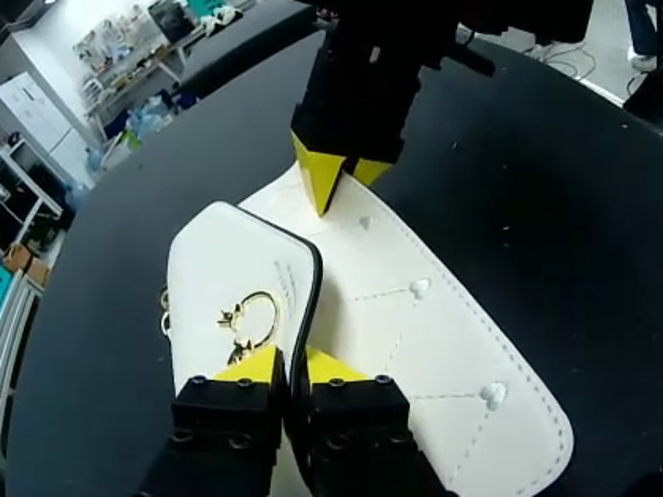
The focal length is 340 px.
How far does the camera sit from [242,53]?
0.827 m

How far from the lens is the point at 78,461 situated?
17.1cm

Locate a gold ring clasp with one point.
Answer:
(252, 320)

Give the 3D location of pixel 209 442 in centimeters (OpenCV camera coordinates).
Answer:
(-2.8, 4.8, 6.9)

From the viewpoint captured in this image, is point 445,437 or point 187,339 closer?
point 445,437

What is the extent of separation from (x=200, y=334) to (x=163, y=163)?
389 mm

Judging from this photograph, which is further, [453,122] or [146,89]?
[146,89]

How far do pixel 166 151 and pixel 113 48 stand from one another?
4.361 metres

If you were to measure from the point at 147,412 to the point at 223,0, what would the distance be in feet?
14.133

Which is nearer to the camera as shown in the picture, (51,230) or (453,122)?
(453,122)

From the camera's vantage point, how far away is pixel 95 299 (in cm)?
30.1

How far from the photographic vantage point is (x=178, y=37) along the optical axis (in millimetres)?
3173

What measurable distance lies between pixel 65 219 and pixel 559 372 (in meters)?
3.751

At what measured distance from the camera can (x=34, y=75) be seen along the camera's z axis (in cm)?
247.0

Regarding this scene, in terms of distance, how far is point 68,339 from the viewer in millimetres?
281

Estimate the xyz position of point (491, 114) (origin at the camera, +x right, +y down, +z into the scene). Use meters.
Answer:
(0.124, -0.098, 0.219)

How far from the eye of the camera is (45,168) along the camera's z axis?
8.118ft

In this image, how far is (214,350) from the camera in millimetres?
147
